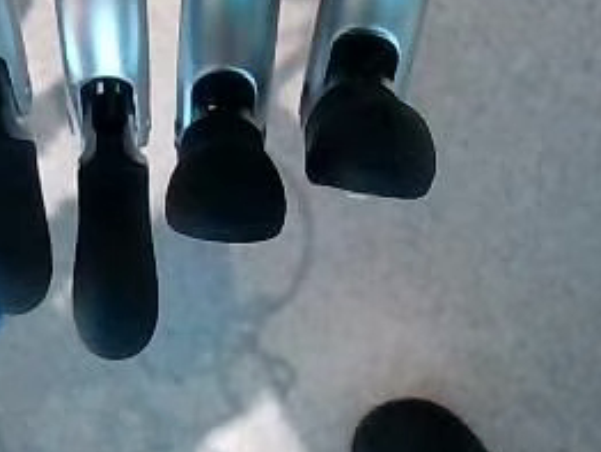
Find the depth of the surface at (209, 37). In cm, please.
Its depth is about 12.9 cm.

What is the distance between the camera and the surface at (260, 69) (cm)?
The surface at (260, 69) sits about 13.7 cm away.

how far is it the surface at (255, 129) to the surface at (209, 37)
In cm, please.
My estimate is 1.9 cm.

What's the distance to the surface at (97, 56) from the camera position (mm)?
About 128 mm from the camera.

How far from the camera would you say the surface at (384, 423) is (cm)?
41.9 cm or so.

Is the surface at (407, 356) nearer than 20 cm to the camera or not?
nope

